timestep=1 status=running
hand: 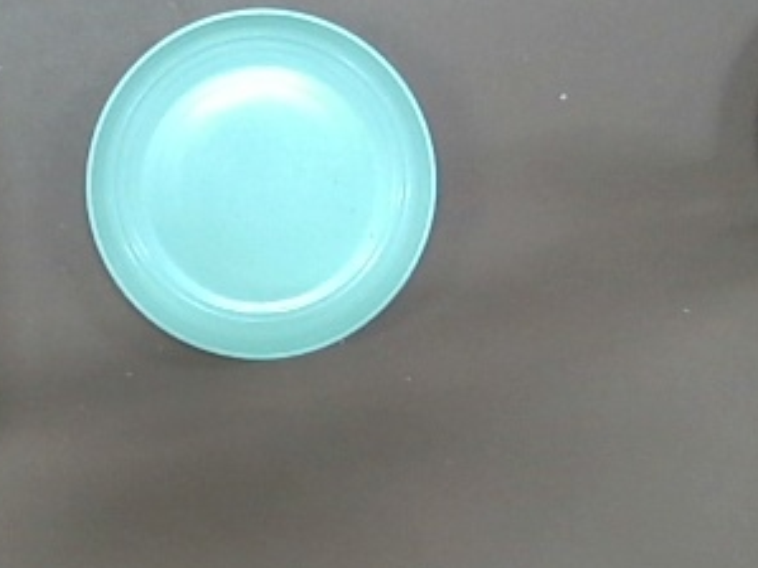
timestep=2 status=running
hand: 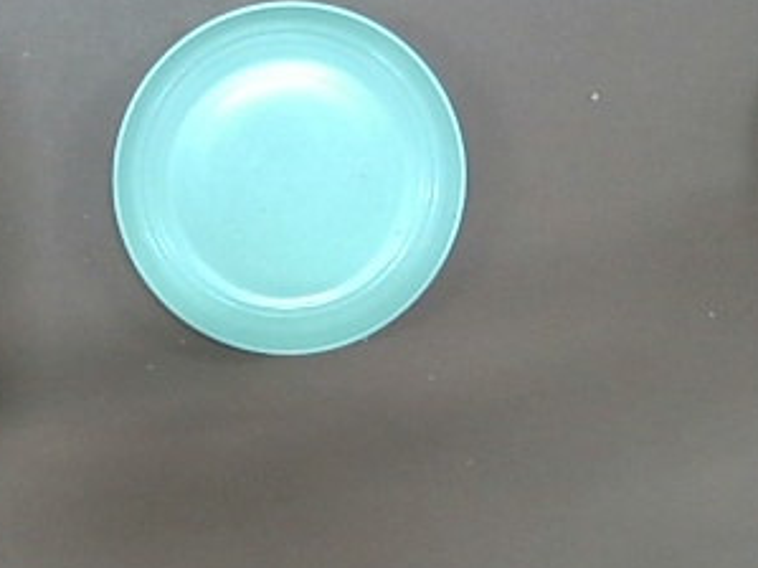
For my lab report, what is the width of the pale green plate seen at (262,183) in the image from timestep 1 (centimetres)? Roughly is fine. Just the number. 20
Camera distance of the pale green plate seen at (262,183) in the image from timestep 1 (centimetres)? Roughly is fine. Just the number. 58
